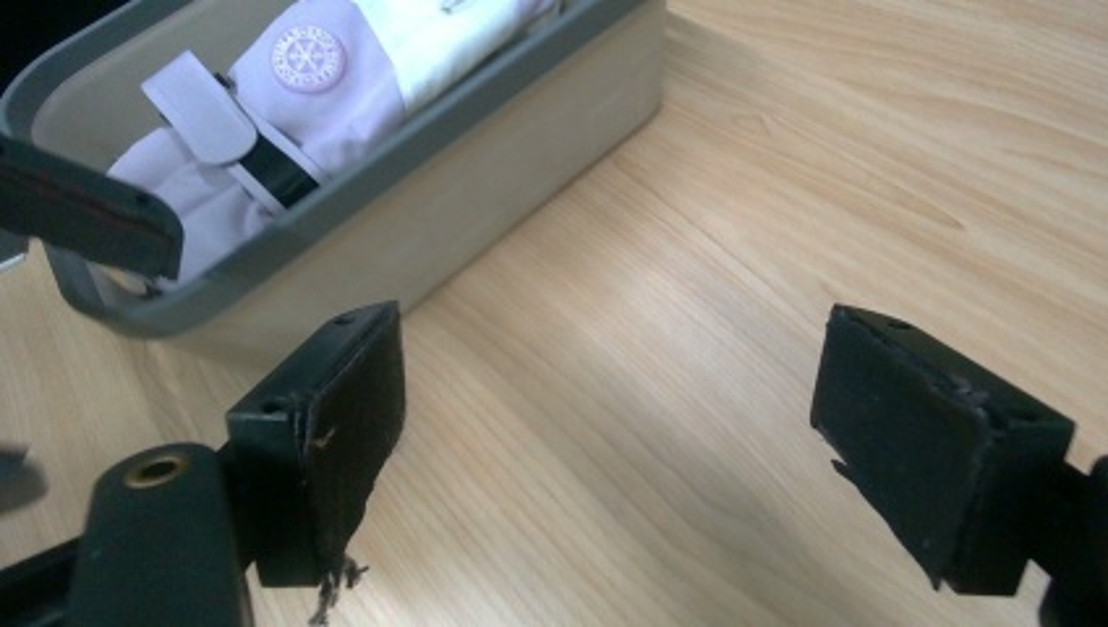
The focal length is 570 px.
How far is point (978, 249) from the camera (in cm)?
22.7
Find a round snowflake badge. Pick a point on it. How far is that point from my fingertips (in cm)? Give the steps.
Where the fingertips would meet: at (598, 346), depth ≈ 11.2 cm
Round snowflake badge: at (309, 56), depth ≈ 23.9 cm
Ahead = object depth − fingertip depth = 23.9 − 11.2 = 12.7 cm
Right of the fingertips ≈ -11.2 cm
Down from the fingertips ≈ -11.5 cm
Straight-line distance = √(ahead² + right² + down²) = √(12.7² + (-11.2)² + (-11.5)²) = 20.5 cm
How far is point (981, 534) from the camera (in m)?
0.067
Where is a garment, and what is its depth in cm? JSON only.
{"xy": [351, 61], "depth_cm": 24.2}
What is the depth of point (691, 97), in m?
0.295
